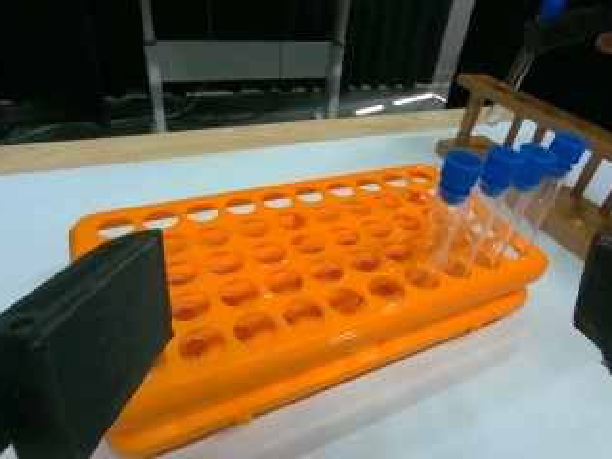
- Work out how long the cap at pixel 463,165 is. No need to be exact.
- 24mm, roughly.
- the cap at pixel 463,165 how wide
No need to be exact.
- Somewhere near 14mm.
